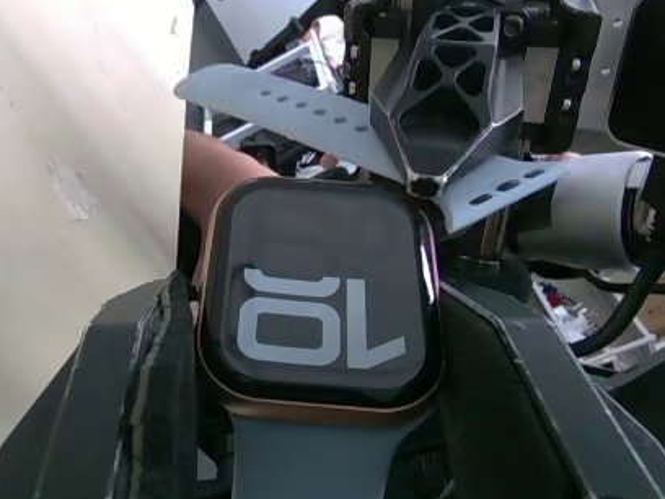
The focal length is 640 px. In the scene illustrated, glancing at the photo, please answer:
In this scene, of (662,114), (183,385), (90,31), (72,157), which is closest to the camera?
(183,385)

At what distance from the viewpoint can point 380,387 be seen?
8.5cm

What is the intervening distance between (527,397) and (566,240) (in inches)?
10.21

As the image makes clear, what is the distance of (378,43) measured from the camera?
5.90 inches

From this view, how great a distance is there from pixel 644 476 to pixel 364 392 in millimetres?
34

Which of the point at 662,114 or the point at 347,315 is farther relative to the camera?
the point at 662,114

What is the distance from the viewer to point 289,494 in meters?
0.089

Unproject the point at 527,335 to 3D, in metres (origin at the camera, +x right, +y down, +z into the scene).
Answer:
(0.023, 0.010, 0.080)

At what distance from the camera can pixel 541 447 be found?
6.5 cm

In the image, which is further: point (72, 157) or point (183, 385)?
point (72, 157)

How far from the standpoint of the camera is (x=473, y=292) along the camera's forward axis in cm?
9.7

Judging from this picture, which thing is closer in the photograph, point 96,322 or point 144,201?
point 96,322

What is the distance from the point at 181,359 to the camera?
3.02 inches

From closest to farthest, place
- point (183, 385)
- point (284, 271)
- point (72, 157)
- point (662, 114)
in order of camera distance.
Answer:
point (183, 385), point (284, 271), point (662, 114), point (72, 157)

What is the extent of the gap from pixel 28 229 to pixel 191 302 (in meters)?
0.151

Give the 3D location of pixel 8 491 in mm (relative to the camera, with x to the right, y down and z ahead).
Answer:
(-31, 23, 57)

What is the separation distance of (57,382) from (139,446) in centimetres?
1.4

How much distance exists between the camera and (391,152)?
0.394 ft

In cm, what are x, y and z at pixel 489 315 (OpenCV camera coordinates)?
(2.0, 0.8, 8.4)

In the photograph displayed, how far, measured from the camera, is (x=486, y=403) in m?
0.077

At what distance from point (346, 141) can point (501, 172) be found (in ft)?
0.097

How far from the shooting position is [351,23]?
15.8 cm

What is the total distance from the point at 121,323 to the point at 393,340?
0.120 feet
